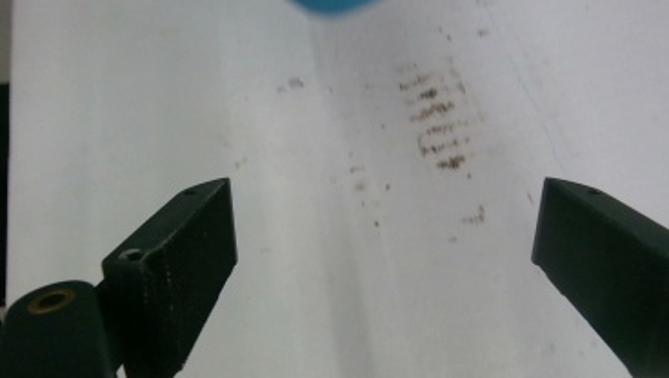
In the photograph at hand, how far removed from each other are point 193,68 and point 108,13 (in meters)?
0.07

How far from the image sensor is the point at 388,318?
19.8cm

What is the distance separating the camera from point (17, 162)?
0.22 m

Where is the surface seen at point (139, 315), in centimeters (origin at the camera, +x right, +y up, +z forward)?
(-3.3, -2.1, 6.8)

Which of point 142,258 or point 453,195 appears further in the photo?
point 453,195

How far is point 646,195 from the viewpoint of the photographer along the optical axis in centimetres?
21.8

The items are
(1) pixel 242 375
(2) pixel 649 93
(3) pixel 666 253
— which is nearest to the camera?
(3) pixel 666 253

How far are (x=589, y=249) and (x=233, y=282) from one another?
0.16m

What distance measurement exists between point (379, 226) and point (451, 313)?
5.7 cm

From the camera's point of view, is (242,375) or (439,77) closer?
(242,375)

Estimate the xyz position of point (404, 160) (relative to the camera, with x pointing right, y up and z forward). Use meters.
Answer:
(0.040, 0.016, 0.223)

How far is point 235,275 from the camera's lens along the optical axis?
20.3cm

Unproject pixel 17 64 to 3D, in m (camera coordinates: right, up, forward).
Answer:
(-0.189, 0.075, 0.239)

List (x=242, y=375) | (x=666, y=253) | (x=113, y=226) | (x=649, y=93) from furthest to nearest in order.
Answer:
(x=649, y=93) → (x=113, y=226) → (x=242, y=375) → (x=666, y=253)

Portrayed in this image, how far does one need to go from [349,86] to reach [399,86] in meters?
0.03

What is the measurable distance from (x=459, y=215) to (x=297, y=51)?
0.452ft

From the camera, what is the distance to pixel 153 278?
67mm

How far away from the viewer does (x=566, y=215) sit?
0.286 feet

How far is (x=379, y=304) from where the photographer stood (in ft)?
0.66

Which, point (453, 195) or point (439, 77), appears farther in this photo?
point (439, 77)

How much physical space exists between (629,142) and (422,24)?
0.475ft

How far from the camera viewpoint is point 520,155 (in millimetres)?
224

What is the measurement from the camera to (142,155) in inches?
8.74
